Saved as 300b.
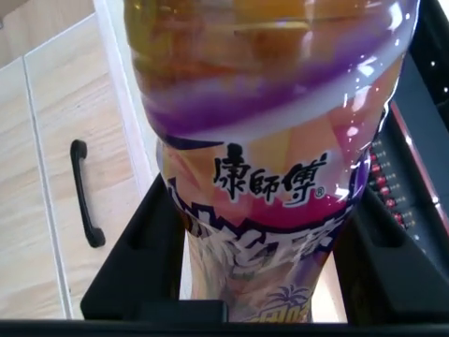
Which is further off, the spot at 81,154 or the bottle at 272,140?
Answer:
The spot at 81,154.
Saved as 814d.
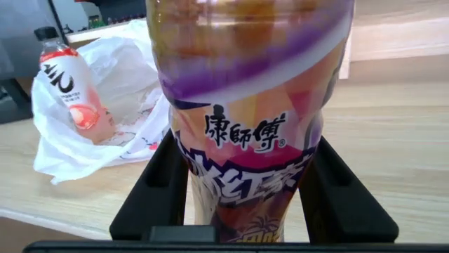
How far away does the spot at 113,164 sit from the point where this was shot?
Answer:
34.7cm.
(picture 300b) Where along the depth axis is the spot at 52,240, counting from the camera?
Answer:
38.5cm.
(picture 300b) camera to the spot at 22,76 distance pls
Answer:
44.9cm.
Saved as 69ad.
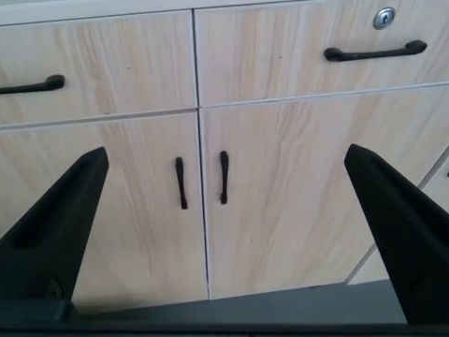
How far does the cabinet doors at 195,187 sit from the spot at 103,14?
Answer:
35.7cm.
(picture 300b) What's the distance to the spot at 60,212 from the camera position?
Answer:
38.4cm.
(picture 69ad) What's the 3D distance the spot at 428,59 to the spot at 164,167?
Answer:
44.9cm.
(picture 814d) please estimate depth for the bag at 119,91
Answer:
53.3cm.
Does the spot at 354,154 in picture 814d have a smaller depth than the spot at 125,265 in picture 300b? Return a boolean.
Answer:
False
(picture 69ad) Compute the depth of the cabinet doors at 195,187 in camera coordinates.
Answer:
60.8cm.
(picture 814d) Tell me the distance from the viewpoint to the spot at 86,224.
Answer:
28.3cm.
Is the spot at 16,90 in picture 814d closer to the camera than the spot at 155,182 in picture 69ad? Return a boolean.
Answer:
False
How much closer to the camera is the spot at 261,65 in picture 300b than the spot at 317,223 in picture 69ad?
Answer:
73.1cm.
